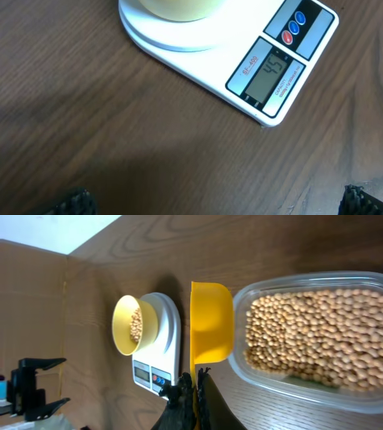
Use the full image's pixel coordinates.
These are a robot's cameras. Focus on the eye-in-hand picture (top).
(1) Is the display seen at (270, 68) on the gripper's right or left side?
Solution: For the display seen at (270, 68), it's right.
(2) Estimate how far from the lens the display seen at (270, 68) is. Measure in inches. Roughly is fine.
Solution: It's about 10 inches away.
